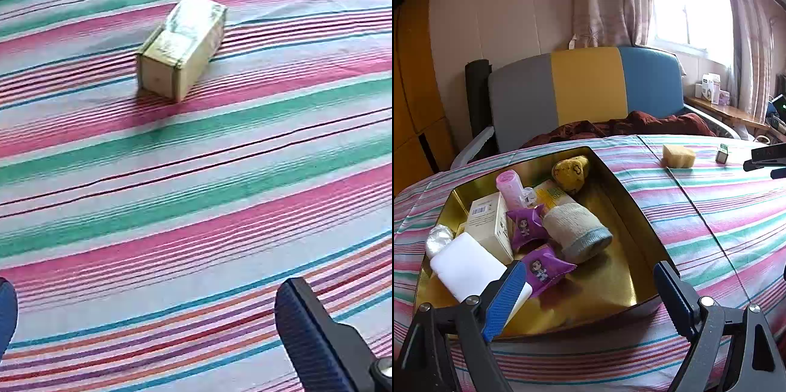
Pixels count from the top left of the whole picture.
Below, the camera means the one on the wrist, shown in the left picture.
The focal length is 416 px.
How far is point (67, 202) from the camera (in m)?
0.22
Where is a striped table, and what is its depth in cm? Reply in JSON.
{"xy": [358, 169], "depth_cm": 22.1}
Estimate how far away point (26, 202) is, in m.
0.22
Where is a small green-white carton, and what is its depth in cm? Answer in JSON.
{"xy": [182, 45], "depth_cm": 24.3}
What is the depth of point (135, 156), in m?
0.23
